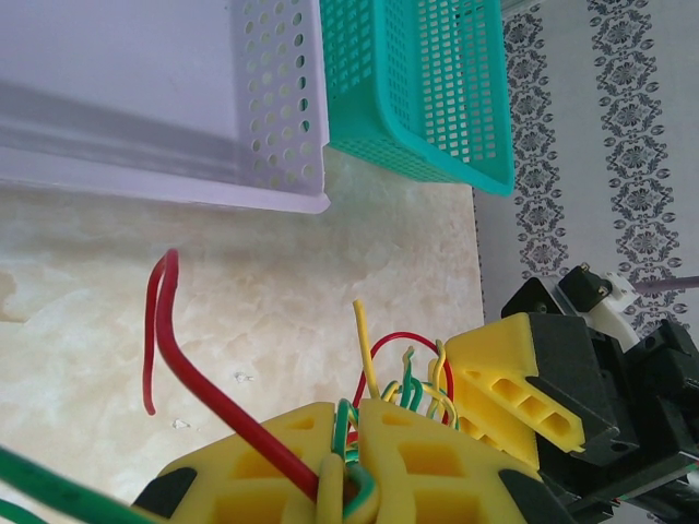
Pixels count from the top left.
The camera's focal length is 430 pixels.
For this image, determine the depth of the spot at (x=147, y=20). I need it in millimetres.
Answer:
270
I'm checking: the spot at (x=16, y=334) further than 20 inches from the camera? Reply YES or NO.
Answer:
NO.
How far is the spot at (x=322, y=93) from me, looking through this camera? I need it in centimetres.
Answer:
27.0
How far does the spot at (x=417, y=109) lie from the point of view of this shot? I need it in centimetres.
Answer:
52.5
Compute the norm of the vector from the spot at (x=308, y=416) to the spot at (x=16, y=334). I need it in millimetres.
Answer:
194
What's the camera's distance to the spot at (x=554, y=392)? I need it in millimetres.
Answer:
164
